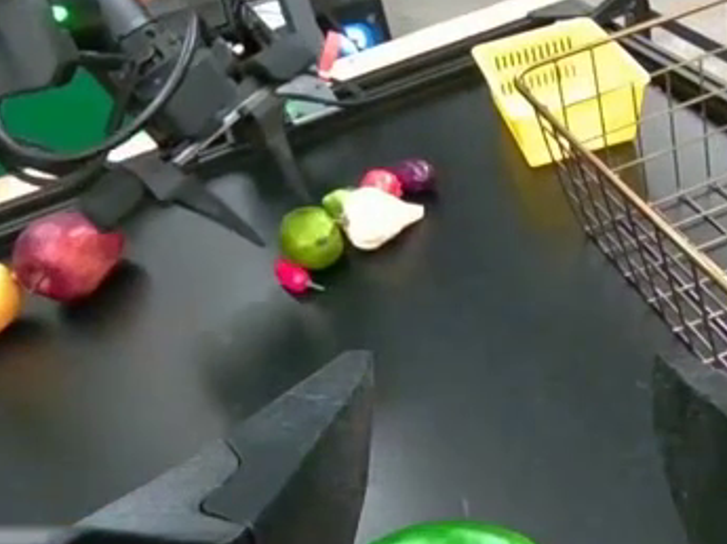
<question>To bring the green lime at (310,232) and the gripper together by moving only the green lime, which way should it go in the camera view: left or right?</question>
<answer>Right</answer>
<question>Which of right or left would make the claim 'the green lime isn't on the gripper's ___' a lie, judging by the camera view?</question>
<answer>Left</answer>
